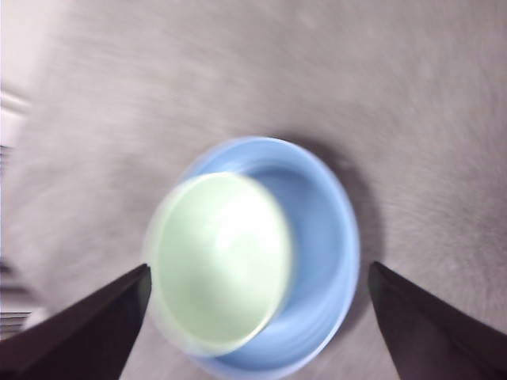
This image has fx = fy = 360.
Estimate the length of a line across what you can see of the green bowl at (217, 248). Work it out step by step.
True size ~ 13.1 cm
Edges: (208, 174), (232, 350)
Apparent size = sqrt((232 - 208)**2 + (350 - 174)**2) = 178 px
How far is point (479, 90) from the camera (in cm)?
24.9
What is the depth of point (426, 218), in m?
0.25
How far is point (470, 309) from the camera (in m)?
0.23
